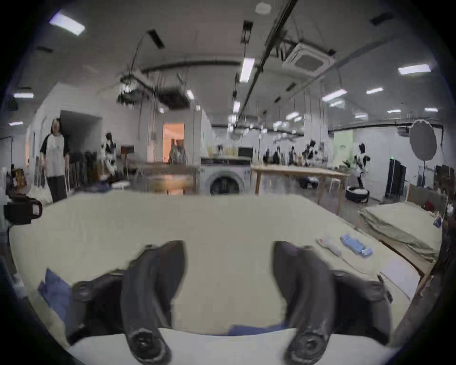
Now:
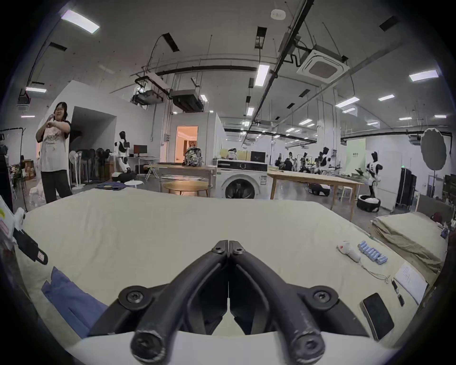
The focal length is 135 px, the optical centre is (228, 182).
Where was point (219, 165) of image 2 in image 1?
[202, 163]
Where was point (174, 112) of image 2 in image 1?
[161, 111]
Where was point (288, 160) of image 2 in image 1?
[276, 154]
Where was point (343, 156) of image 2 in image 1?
[330, 149]
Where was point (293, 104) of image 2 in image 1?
[280, 98]
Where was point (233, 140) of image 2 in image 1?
[220, 136]
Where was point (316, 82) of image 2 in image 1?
[303, 76]
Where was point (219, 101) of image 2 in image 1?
[206, 97]
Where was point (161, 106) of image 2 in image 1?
[147, 104]
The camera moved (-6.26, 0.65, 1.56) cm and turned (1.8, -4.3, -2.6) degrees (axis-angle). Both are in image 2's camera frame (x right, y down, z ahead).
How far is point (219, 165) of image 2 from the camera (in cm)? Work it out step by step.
Match in image 1: (202, 163)
Lens distortion: small
Corrected for the turn = (202, 163) rotated by (-1.8, 4.3, 2.6) degrees = (213, 167)
Disparity in x = 213 - 219 = -6 px, too small to triangulate
Depth by eye ~ 149.3 cm
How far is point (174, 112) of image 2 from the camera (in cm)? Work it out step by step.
Match in image 1: (161, 111)
Lens distortion: too large to triangulate
Depth by eye ~ 596.4 cm
